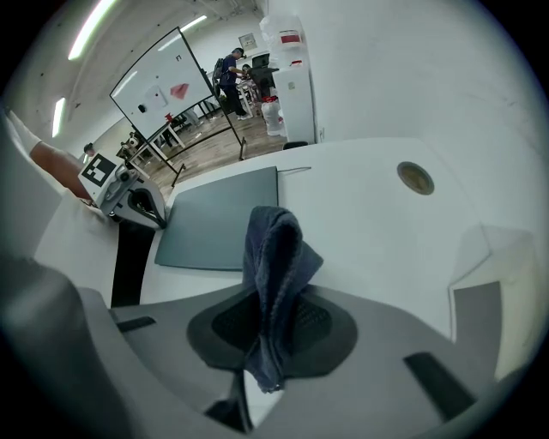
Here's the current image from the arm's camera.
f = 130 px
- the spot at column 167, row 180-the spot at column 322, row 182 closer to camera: The spot at column 322, row 182
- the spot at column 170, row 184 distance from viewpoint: 5.7 ft
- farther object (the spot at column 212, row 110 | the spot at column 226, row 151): The spot at column 212, row 110
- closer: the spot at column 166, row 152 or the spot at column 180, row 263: The spot at column 180, row 263
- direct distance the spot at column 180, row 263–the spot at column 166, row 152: 12.9 ft
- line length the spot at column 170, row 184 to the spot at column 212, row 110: 9.0 ft
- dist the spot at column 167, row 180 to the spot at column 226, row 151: 4.0 ft
